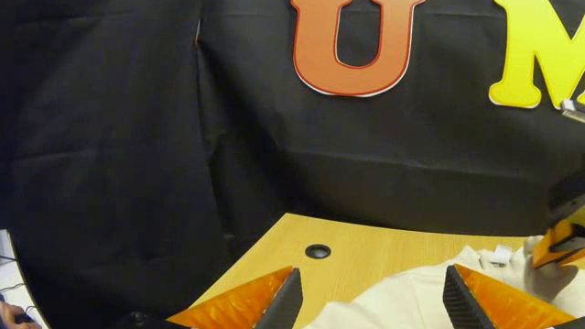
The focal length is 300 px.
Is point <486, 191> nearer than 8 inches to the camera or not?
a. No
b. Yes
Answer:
a.
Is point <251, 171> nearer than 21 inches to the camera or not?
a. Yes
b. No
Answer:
b.
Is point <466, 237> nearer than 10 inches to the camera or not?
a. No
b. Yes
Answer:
a.
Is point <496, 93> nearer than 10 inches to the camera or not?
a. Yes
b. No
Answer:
b.
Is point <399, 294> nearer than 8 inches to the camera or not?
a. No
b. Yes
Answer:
a.
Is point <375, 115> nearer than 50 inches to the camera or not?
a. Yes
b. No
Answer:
a.
